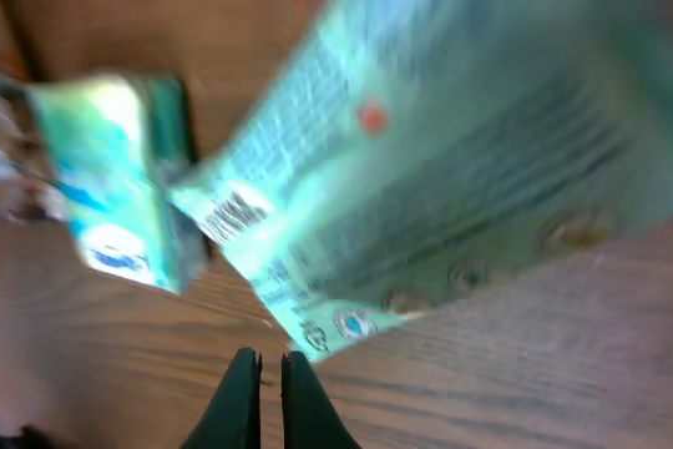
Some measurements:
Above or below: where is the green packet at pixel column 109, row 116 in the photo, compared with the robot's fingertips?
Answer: In the photo, the green packet at pixel column 109, row 116 is above the robot's fingertips.
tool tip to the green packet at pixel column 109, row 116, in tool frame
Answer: That's 0.056 m left, 0.048 m up and 0.059 m forward.
